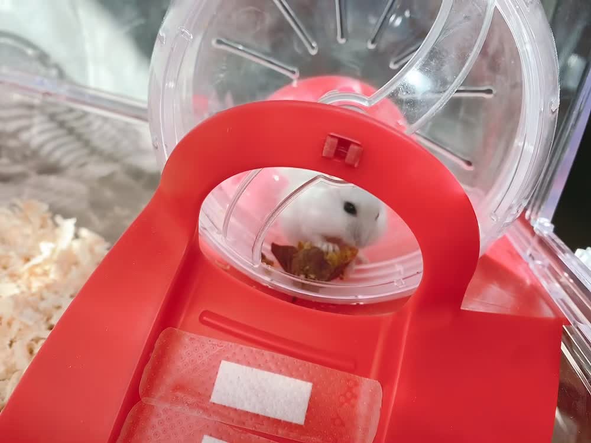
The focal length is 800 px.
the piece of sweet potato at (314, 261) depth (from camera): 30.8 cm.
